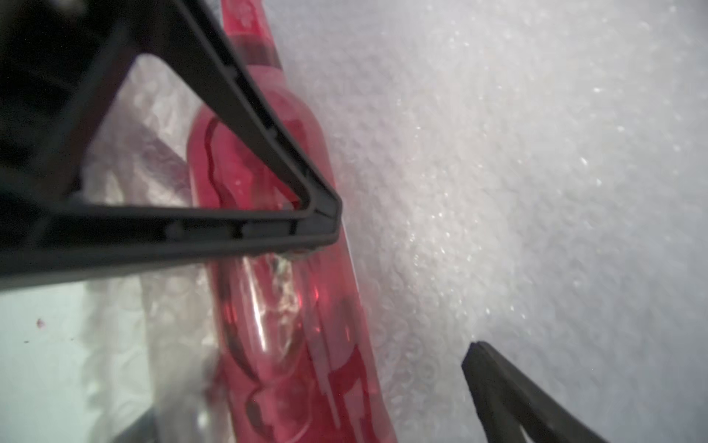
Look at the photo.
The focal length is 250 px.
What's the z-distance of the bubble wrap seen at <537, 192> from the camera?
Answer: Maybe 120 mm.
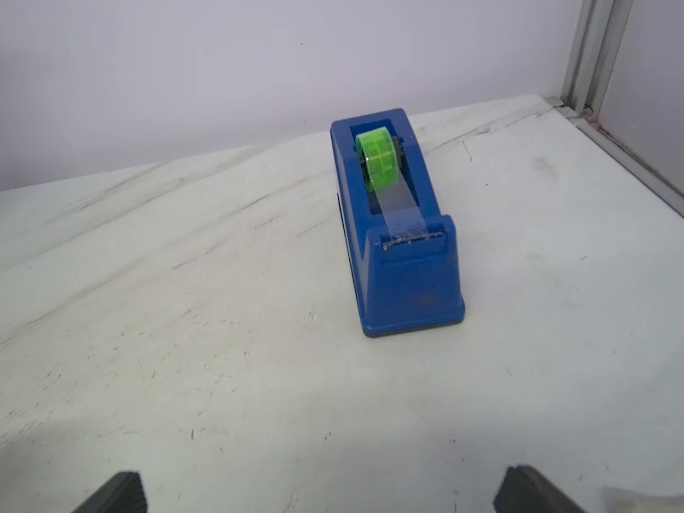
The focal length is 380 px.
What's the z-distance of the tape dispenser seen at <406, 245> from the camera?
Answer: Maybe 198 mm.
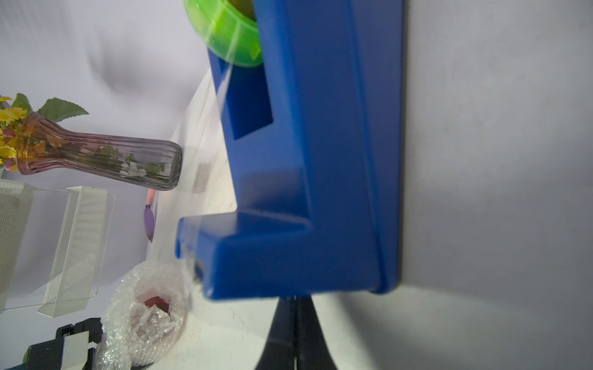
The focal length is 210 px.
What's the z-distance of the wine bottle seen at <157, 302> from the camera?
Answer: Maybe 270 mm.
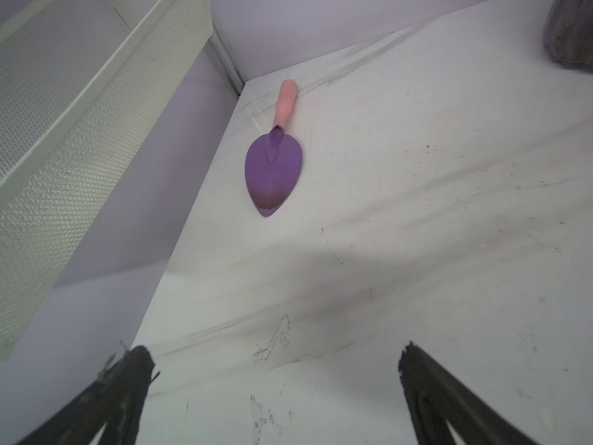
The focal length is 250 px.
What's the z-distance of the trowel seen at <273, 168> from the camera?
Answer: Maybe 305 mm.
